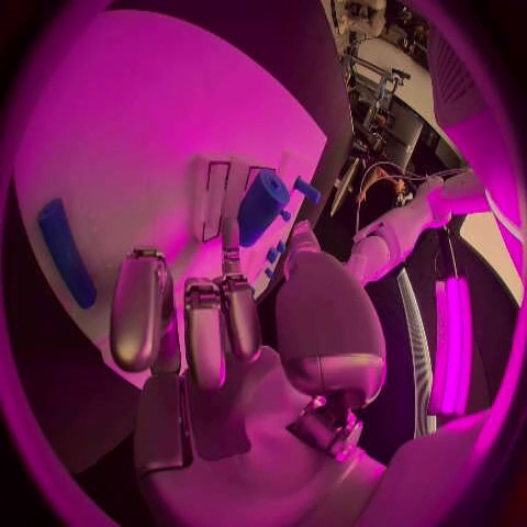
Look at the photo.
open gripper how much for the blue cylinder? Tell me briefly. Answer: About 31 millimeters across.
